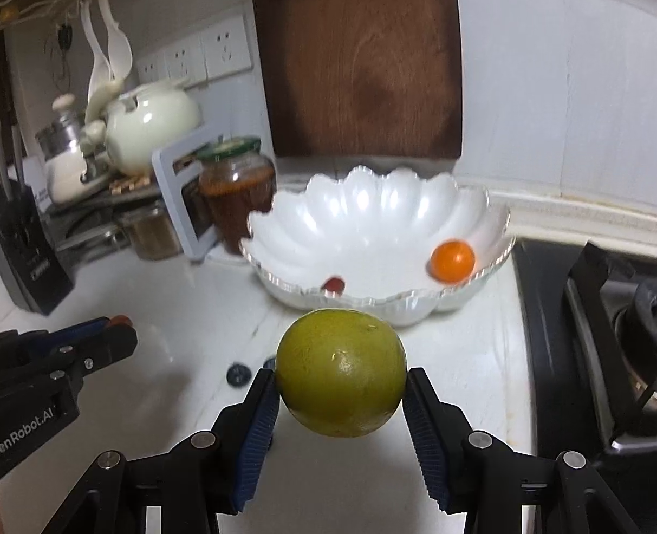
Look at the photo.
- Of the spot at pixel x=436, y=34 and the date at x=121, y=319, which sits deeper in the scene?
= spot at pixel x=436, y=34
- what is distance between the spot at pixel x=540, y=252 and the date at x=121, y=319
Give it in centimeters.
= 42.8
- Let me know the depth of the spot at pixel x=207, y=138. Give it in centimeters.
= 44.2
